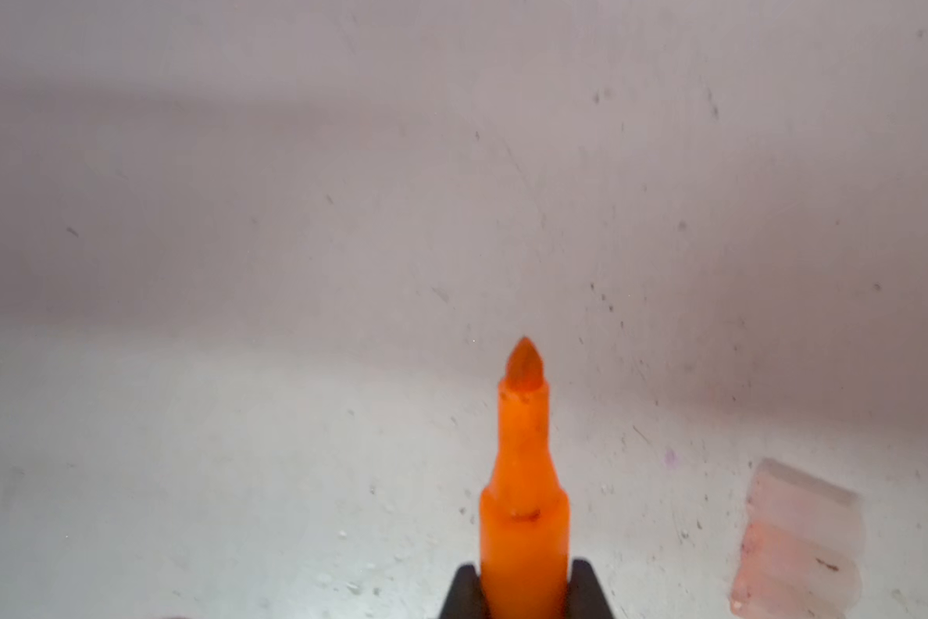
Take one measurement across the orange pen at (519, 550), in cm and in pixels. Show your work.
True size ≈ 1.3 cm
Edges: (480, 550), (567, 550)
Size in the image = 567 - 480 = 87 px
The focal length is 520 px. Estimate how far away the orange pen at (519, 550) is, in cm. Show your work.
Depth = focal length × true size / size in the image = 520 × 1.3 / 87 = 7.8 cm
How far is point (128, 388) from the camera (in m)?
0.23
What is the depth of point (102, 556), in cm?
22.2
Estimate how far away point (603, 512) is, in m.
0.20
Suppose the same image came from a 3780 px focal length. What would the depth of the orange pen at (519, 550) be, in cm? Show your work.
Depth = focal length × true size / size in the image = 3780 × 1.3 / 87 = 56.5 cm
